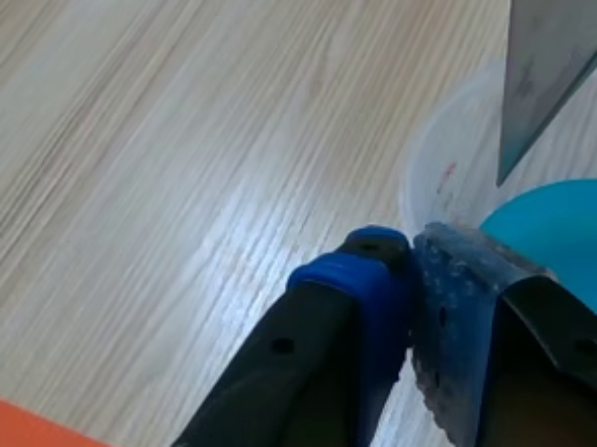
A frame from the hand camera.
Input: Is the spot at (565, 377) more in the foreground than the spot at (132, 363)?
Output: Yes
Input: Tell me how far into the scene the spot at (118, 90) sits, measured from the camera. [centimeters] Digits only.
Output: 38.5
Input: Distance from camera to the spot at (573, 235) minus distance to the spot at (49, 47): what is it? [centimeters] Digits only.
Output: -17.1
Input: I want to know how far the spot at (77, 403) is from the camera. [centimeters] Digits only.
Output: 29.2
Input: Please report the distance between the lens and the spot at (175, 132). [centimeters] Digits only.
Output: 35.9
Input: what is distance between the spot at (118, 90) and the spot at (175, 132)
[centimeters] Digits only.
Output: 4.7
